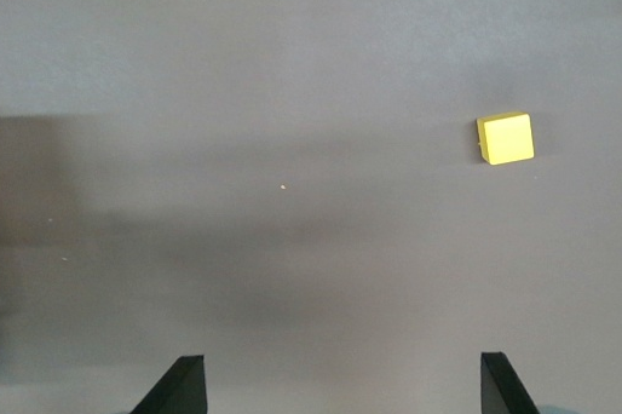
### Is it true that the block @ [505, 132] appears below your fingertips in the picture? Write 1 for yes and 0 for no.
0

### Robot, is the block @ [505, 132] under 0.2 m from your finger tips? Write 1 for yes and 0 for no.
0

